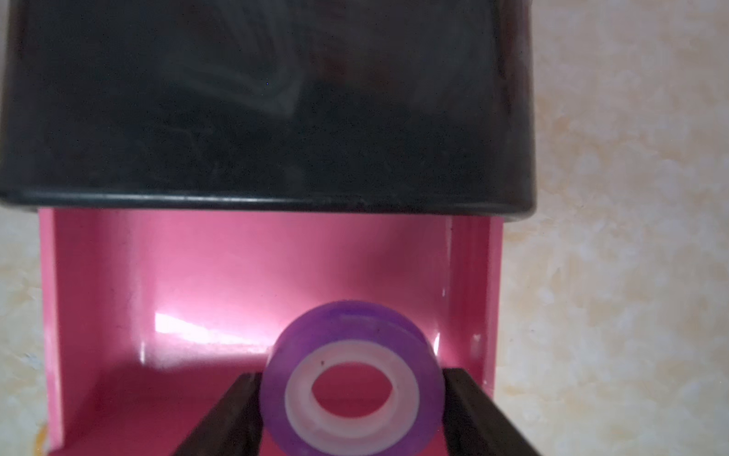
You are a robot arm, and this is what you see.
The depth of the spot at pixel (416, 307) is 155 millimetres.
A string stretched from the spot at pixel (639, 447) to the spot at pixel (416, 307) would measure 301 millimetres.
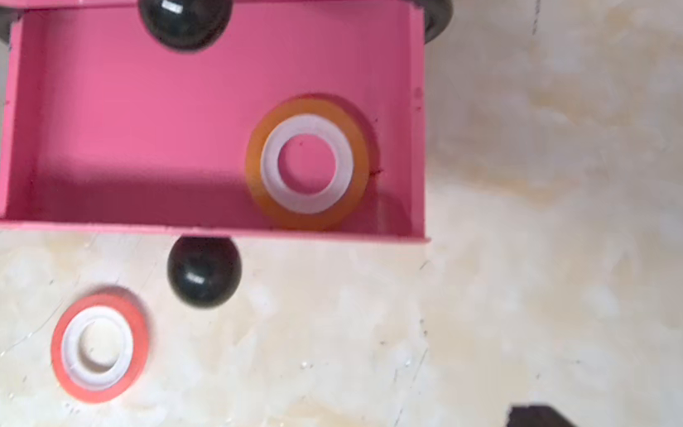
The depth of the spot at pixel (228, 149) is 246 millimetres.
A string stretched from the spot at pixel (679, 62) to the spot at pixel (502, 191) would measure 124 millimetres.
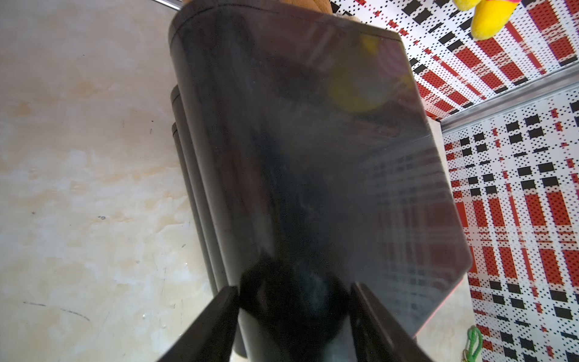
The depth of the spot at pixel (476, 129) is 566 millimetres.
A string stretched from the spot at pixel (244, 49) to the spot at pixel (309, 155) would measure 61 millimetres.
